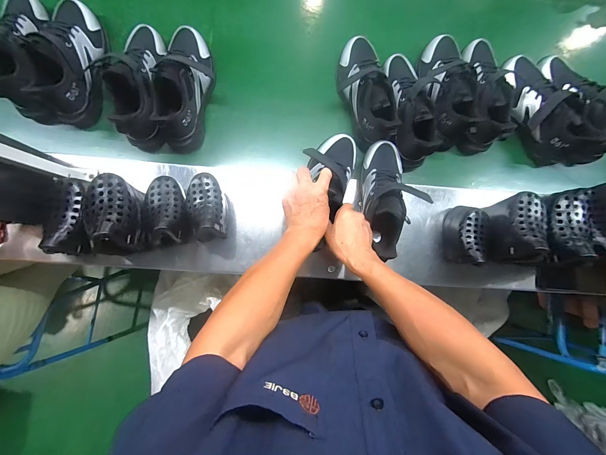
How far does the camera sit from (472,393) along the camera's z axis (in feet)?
0.92

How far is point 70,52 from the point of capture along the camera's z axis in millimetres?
543

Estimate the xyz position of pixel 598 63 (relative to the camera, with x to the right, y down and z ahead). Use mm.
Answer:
(924, -514, 812)

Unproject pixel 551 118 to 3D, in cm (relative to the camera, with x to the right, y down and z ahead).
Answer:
(60.6, -26.5, 63.3)

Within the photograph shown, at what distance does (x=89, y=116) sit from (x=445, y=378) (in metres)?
0.83

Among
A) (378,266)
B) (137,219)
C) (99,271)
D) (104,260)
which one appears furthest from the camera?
(99,271)

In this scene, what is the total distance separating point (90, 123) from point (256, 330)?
63.2cm

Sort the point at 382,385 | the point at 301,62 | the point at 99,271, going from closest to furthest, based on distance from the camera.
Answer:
the point at 382,385
the point at 301,62
the point at 99,271

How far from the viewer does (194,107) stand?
0.57m

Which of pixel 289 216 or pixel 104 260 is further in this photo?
pixel 104 260

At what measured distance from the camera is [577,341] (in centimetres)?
106.5

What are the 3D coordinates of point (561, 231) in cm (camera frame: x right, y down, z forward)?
(50.7, 0.8, 50.9)

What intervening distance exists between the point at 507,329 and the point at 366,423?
4.717ft

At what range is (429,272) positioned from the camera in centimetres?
60.7

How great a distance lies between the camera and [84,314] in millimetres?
1288

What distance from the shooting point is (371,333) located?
0.34m

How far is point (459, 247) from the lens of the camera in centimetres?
55.9

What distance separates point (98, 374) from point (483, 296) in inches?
68.03

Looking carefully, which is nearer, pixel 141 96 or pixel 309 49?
pixel 141 96

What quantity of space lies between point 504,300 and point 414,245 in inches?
23.83

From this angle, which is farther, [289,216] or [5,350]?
[5,350]

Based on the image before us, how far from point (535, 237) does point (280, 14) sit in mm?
744

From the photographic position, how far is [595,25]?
0.79 meters
